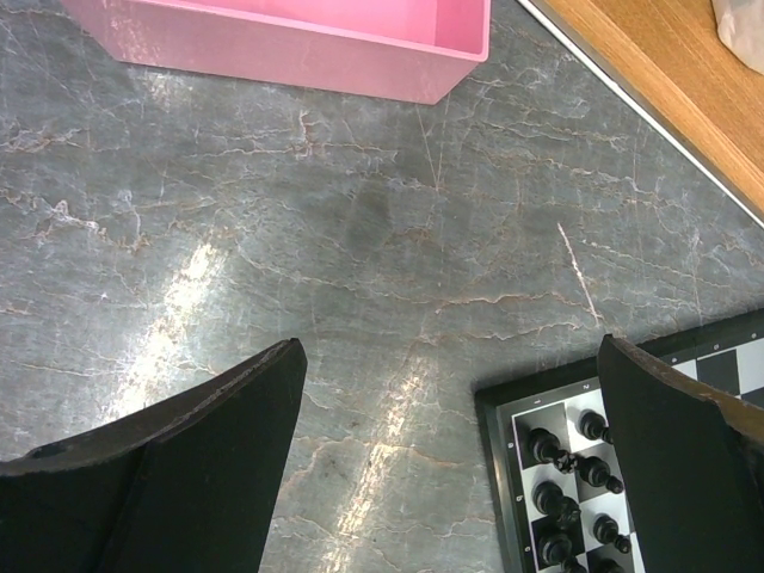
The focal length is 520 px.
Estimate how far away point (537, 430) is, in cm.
28.8
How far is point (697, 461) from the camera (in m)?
0.090
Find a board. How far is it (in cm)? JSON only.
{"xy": [728, 352], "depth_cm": 33.0}
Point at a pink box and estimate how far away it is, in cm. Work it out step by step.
Pixel: (387, 48)
Edge pixels: (109, 51), (487, 51)
Apparent size = 487 − 109 = 378 px
Physical size ≈ 15.6 cm
Distance = focal length × physical size ÷ apparent size = 520 × 15.6 ÷ 378 = 21.5 cm
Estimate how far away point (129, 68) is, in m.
0.227
